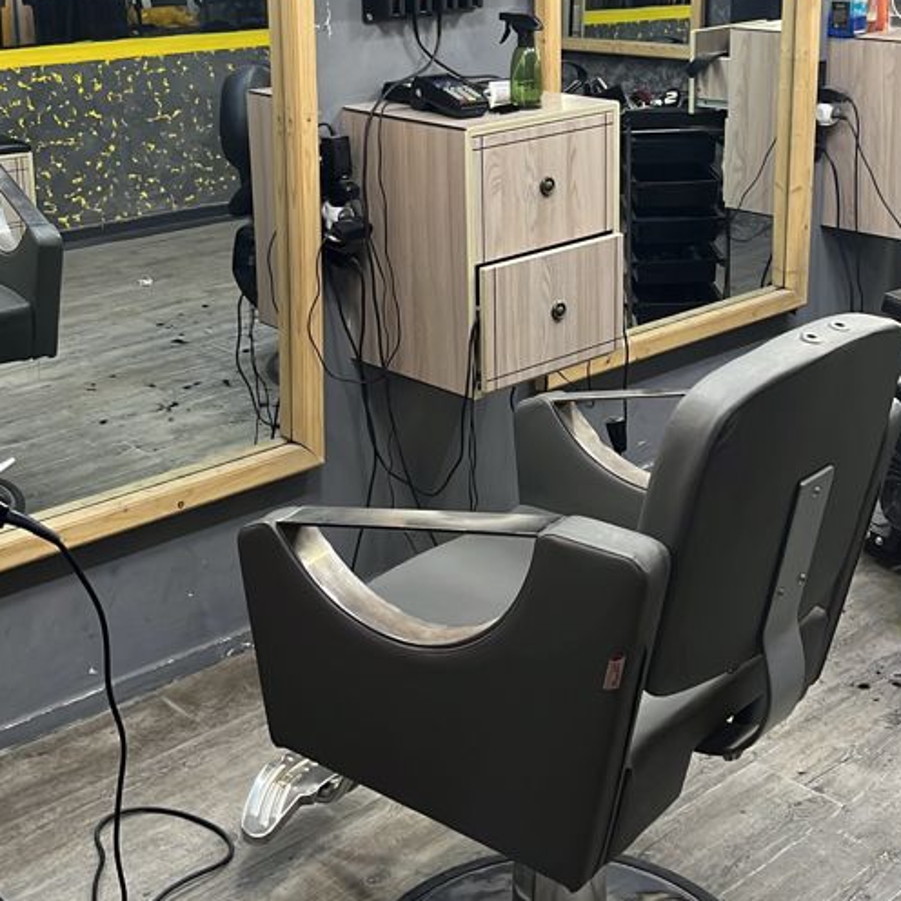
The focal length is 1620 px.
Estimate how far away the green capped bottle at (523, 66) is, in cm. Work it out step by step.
Edges: (519, 11), (529, 109)
Physical size: about 18.8 cm
Size in the image = sqrt((529 - 519)^2 + (109 - 11)^2) = 99 px
Depth = focal length * physical size / size in the image = 1620 * 18.8 / 99 = 307.6 cm
